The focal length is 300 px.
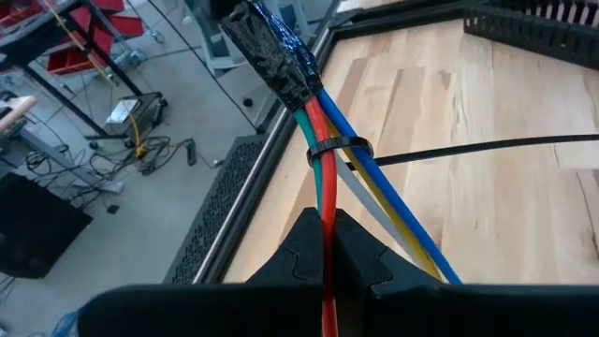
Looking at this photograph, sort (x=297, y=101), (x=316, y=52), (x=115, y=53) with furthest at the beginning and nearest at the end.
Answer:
(x=115, y=53) > (x=316, y=52) > (x=297, y=101)

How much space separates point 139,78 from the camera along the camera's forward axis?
3301 mm

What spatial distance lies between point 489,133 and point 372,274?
357 millimetres

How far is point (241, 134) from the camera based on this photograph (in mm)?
1983

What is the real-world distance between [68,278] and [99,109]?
172.8cm

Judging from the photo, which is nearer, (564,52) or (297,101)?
(297,101)

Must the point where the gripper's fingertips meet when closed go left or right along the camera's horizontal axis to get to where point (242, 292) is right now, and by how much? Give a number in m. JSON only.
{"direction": "left", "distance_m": 0.017}

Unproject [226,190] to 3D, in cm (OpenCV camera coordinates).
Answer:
(-21.5, 5.4, 86.0)

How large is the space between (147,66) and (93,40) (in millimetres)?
1049

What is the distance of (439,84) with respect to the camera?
428mm

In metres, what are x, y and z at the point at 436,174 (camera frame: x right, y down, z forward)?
(0.152, 0.003, 0.341)

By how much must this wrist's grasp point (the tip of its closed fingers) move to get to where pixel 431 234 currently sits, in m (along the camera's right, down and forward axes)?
(0.119, 0.044, 0.191)

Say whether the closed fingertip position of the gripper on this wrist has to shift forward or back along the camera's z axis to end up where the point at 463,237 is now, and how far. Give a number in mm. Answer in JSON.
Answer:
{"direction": "forward", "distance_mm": 178}

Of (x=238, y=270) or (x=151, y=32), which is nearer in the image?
(x=238, y=270)

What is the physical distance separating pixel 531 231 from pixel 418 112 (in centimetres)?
20.0

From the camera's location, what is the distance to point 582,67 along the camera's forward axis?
0.358m

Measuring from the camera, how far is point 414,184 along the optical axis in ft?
1.125

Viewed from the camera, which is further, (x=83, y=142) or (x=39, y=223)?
(x=83, y=142)

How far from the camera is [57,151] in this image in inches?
77.77

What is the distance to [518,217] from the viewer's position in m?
0.280

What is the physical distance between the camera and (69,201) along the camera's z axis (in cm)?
205.1

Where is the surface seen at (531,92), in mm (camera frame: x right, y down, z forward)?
(277, -96, 363)

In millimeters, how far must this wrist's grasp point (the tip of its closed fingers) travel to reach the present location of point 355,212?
246

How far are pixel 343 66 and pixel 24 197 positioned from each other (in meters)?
2.012

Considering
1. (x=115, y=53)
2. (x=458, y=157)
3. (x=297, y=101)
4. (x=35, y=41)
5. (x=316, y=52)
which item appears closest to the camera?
(x=297, y=101)

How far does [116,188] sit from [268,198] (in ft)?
6.854

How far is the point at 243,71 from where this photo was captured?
2.452m
